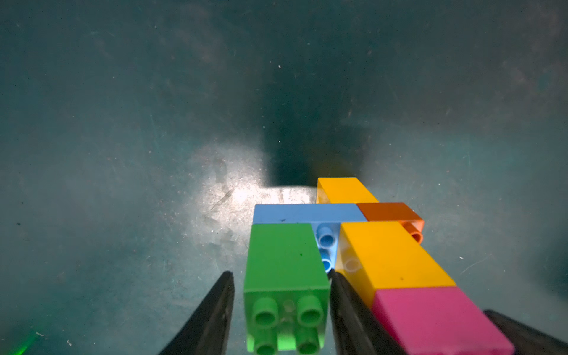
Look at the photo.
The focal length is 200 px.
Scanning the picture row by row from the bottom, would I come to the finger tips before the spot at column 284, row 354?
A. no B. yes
A.
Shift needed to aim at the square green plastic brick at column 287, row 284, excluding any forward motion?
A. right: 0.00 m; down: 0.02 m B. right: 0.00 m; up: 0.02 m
B.
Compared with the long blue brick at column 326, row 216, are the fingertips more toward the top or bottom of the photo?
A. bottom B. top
A.
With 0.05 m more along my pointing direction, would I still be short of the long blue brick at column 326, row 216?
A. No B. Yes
A.
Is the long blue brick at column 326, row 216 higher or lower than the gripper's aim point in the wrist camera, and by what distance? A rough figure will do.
Up: 0.02 m.
